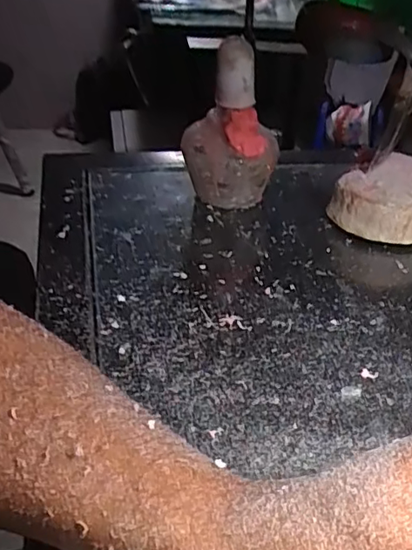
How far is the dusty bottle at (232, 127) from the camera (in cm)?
42.4
